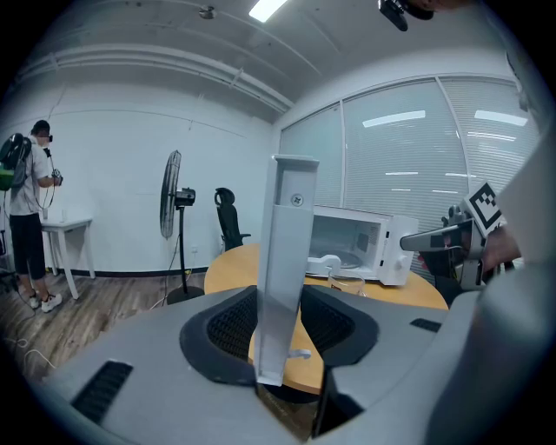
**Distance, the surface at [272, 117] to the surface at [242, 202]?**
180 cm

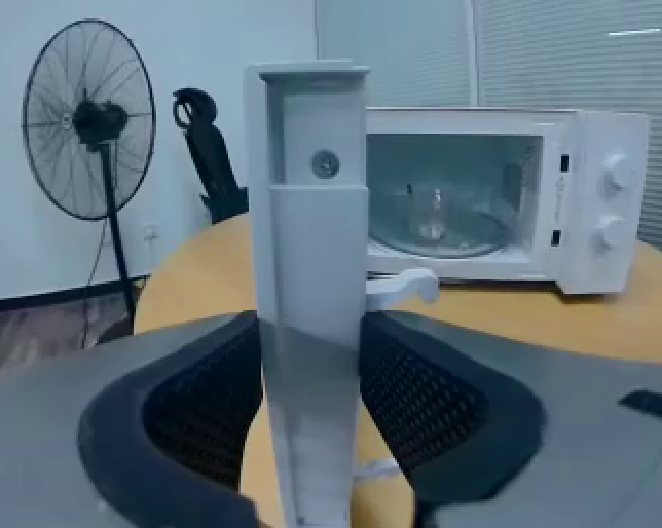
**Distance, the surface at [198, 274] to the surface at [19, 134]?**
167 cm

